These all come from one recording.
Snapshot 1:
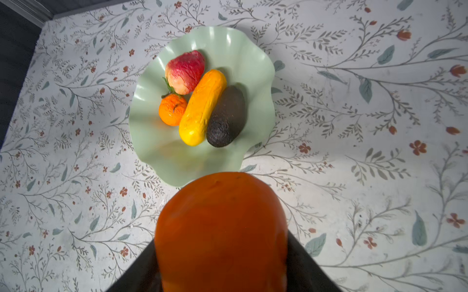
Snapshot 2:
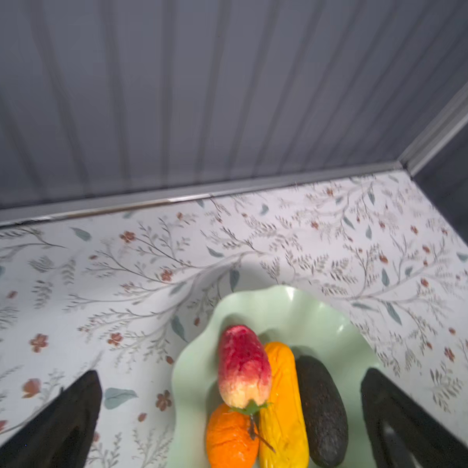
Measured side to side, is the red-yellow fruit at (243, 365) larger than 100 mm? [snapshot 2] no
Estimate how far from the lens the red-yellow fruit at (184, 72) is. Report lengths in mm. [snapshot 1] roughly 242 mm
